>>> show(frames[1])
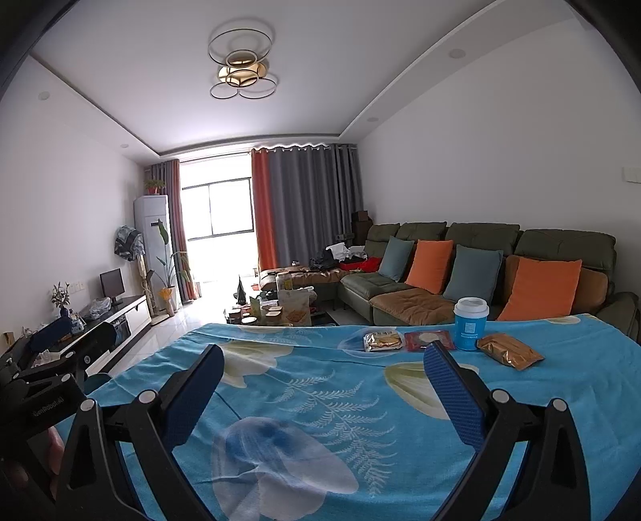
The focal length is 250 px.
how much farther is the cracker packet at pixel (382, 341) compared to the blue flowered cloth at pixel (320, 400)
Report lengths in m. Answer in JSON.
{"estimate_m": 0.11}

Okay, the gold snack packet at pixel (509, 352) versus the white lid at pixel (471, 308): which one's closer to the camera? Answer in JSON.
{"estimate": "gold snack packet"}

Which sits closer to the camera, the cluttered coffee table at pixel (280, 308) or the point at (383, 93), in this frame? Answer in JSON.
{"estimate": "cluttered coffee table at pixel (280, 308)"}

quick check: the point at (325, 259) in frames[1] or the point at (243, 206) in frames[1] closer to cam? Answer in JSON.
{"estimate": "point at (325, 259) in frames[1]"}

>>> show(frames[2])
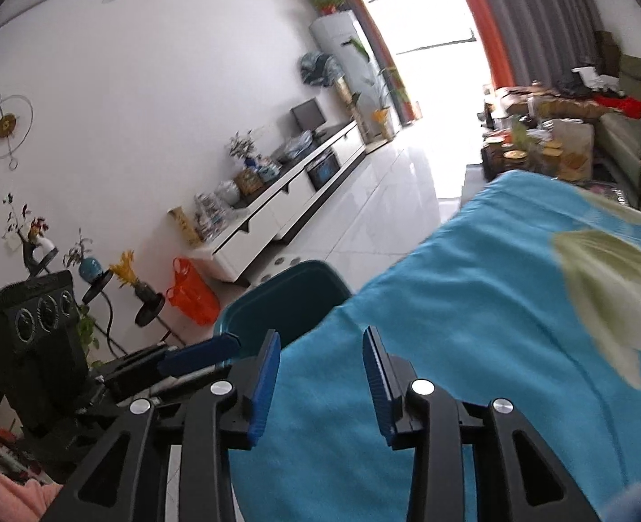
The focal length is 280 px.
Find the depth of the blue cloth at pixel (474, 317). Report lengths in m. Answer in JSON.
{"estimate_m": 0.18}

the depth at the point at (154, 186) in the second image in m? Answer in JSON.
{"estimate_m": 1.47}

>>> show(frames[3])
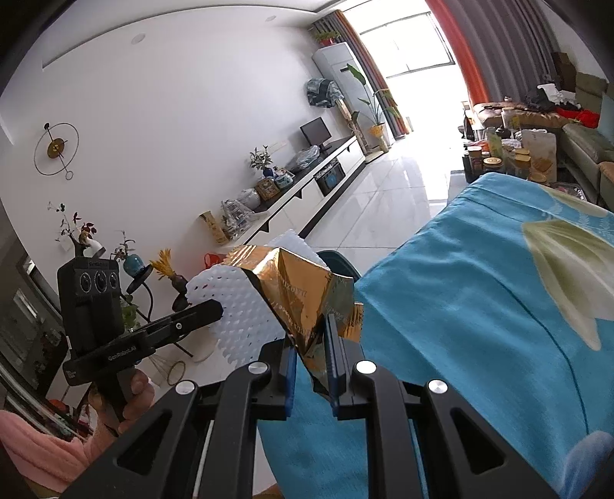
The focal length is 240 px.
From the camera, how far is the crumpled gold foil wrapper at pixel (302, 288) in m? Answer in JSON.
{"estimate_m": 0.11}

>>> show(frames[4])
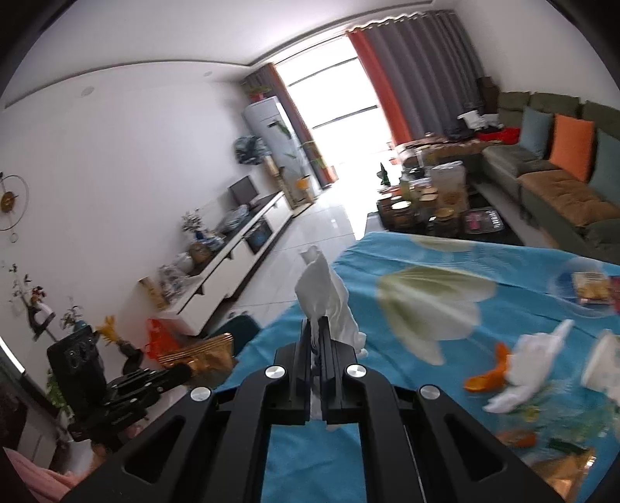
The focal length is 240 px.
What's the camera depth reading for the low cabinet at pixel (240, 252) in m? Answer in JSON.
{"estimate_m": 2.09}

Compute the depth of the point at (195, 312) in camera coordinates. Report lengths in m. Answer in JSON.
{"estimate_m": 1.57}

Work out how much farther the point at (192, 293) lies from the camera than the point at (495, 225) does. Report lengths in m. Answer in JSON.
{"estimate_m": 0.88}

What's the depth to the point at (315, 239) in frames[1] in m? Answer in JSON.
{"estimate_m": 3.84}

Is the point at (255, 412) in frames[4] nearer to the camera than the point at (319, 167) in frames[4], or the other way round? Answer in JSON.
{"estimate": "point at (255, 412) in frames[4]"}

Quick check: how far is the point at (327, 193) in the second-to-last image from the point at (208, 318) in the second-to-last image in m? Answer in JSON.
{"estimate_m": 2.07}

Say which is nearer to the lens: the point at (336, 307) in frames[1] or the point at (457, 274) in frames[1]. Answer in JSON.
{"estimate": "point at (457, 274) in frames[1]"}

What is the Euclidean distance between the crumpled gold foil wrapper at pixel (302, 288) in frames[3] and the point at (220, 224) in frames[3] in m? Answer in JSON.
{"estimate_m": 1.77}

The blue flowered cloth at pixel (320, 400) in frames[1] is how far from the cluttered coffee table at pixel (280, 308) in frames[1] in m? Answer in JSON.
{"estimate_m": 0.94}

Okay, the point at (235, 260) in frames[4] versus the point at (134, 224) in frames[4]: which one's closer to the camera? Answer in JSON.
{"estimate": "point at (134, 224) in frames[4]"}

